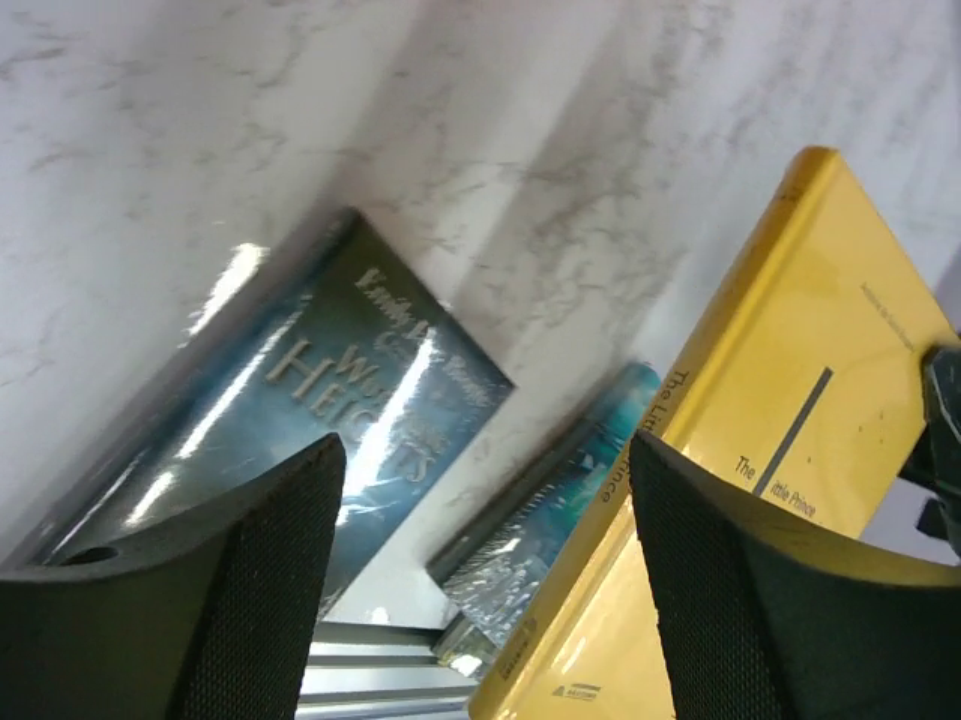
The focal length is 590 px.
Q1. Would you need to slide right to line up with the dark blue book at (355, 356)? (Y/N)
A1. N

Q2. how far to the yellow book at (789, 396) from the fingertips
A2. 12.5 cm

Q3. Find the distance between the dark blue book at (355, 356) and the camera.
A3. 28.4 cm

